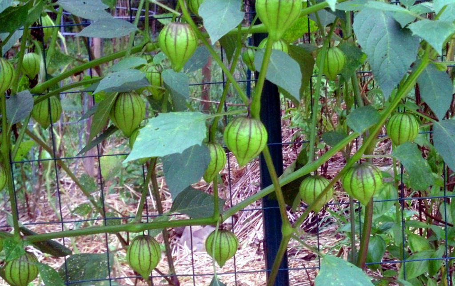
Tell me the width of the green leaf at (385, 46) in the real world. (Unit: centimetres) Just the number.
5
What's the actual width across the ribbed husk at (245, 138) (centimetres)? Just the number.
4
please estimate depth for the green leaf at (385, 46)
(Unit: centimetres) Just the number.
72
